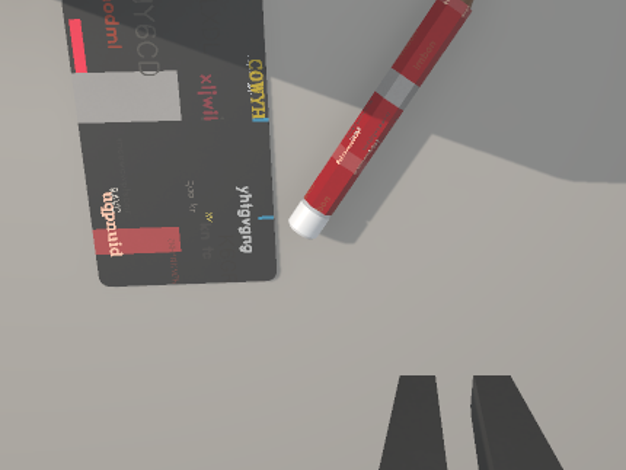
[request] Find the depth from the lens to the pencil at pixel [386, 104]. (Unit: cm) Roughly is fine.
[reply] Close to 18cm.
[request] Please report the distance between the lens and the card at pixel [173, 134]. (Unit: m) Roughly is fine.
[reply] 0.19m from the camera.
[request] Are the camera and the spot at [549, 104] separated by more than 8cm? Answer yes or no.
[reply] Yes
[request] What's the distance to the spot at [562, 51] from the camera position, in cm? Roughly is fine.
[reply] Its depth is about 18cm.
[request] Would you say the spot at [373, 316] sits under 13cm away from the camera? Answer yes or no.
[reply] No
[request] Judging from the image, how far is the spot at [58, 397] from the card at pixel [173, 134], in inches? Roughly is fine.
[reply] Somewhere around 4in.
